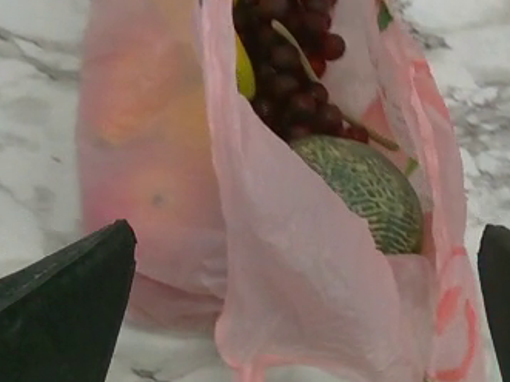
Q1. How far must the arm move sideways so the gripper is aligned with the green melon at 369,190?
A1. Maybe 2.8 cm to the right.

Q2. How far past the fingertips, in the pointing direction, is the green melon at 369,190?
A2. 12.8 cm.

